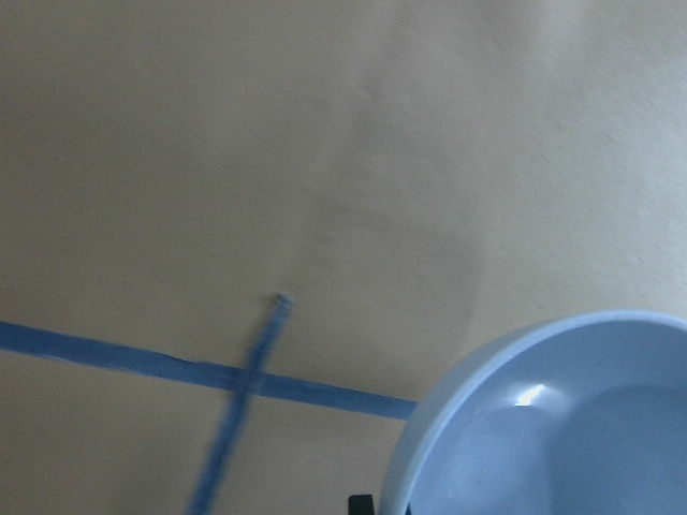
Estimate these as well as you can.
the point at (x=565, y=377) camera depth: 7.3 inches.
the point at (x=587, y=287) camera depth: 10.3 inches.
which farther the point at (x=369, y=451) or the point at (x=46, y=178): The point at (x=369, y=451).
